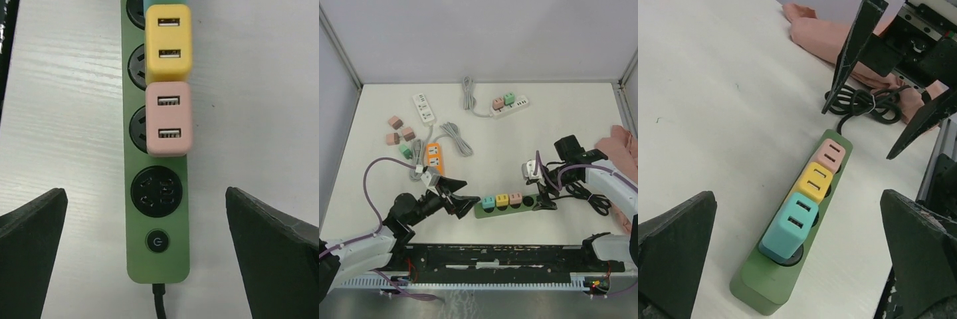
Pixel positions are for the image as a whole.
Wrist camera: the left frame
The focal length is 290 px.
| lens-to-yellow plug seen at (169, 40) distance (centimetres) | 16 |
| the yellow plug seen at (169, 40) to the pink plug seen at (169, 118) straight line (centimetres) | 4 |
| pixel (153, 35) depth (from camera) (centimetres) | 16 |
